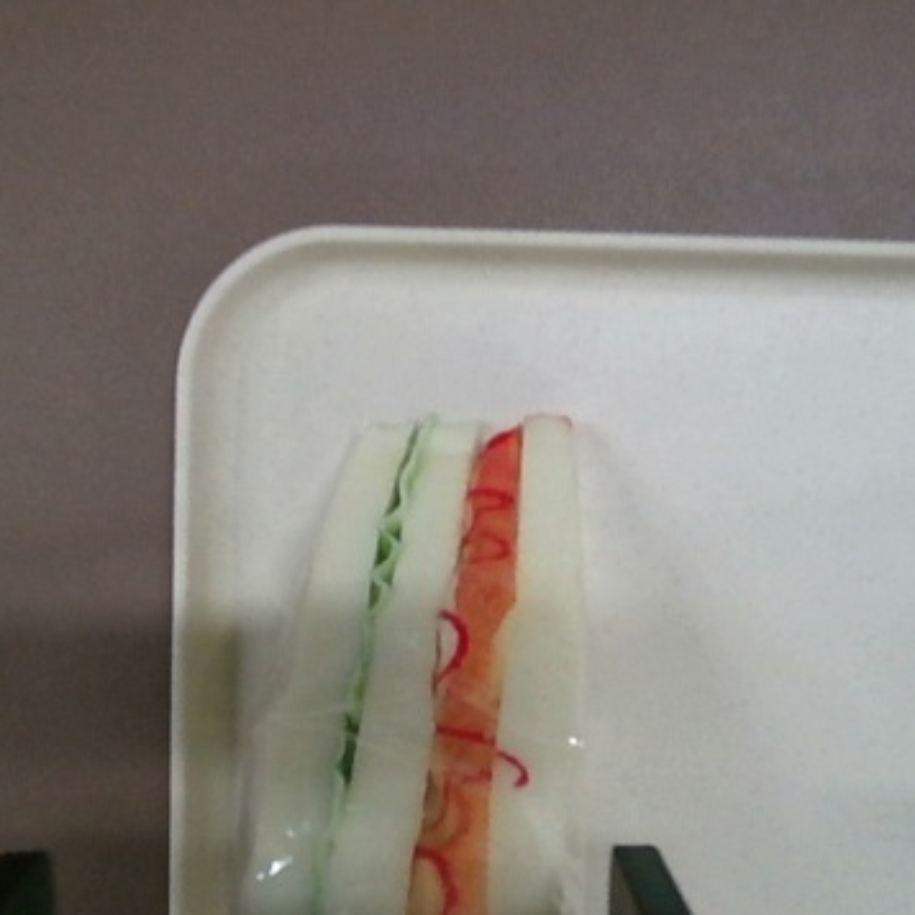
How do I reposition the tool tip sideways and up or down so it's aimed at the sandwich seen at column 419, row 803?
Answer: 0.5 cm to the right and 1.0 cm up to line up with the sandwich seen at column 419, row 803.
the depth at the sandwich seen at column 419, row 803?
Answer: Around 15.9 cm.
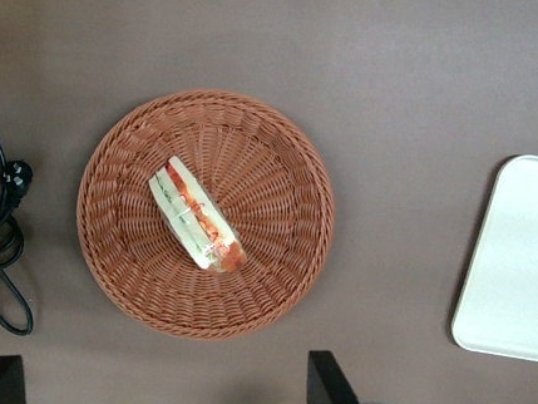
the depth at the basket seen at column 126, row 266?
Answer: Around 59.6 cm.
